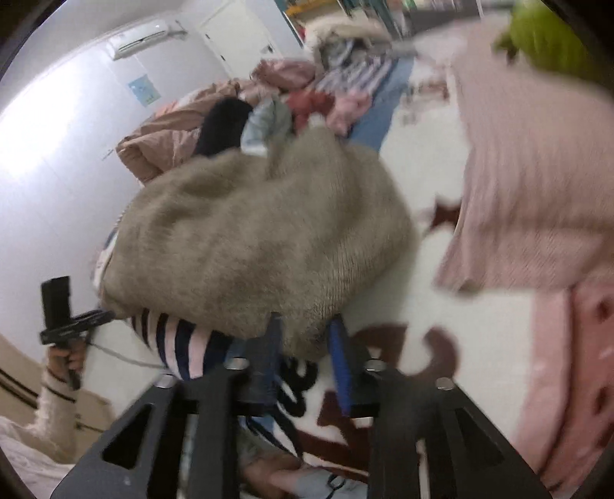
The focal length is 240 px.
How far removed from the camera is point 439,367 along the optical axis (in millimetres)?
108

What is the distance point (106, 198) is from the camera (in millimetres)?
1678

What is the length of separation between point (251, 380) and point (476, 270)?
137 millimetres

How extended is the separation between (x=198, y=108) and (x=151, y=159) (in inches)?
12.79

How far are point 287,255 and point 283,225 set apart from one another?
2.1 centimetres

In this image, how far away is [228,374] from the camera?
0.236ft

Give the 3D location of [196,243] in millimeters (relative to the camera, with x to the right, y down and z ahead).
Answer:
(-81, -13, 168)

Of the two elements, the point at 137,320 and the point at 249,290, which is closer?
the point at 249,290

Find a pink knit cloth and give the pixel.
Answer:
(530, 184)

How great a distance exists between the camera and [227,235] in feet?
0.531

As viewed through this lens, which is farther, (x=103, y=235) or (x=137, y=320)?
(x=103, y=235)

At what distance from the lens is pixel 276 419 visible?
140 millimetres

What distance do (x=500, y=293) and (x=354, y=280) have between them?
9.7 cm

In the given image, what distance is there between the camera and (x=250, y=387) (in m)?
0.070

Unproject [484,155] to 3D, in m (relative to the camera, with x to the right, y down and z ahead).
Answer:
(0.150, -0.087, 0.139)

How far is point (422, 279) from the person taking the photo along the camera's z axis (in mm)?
150

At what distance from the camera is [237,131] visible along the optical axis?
0.354m

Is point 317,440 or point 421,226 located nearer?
point 317,440
